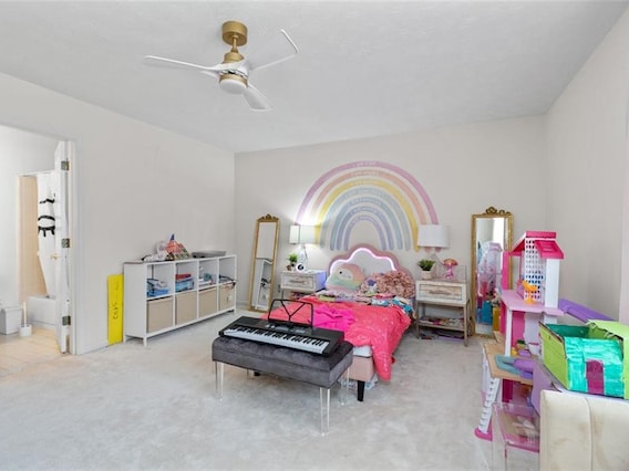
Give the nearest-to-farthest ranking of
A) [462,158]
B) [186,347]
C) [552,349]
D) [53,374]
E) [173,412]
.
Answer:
[552,349] < [173,412] < [53,374] < [186,347] < [462,158]

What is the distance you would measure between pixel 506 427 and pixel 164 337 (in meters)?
3.59

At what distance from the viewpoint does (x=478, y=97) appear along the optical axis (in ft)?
11.1

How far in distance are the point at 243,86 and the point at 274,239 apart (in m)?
3.40

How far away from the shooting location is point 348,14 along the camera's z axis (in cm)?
204

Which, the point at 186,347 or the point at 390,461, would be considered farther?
the point at 186,347

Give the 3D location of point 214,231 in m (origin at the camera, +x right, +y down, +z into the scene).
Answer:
(-1.63, -0.06, 5.34)

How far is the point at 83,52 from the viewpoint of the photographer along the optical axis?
8.01 feet

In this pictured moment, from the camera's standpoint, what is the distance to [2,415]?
88.5 inches

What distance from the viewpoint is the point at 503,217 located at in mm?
4117

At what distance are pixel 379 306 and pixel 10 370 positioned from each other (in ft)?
11.8

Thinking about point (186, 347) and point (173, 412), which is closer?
point (173, 412)

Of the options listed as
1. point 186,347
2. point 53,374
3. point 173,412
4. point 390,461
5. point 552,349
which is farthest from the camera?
point 186,347

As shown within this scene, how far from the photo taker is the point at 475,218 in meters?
4.24

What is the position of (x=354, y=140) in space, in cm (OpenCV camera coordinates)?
(58, -138, 487)

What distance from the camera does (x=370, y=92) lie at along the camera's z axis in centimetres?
319

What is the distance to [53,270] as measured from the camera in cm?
431

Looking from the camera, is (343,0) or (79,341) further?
(79,341)

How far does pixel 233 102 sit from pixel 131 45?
118 cm

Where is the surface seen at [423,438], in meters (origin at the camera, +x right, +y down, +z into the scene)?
(0.69, 1.29, 2.13)

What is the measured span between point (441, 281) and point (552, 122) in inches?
81.4

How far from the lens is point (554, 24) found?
2.19 m

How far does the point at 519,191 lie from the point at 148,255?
4591 millimetres
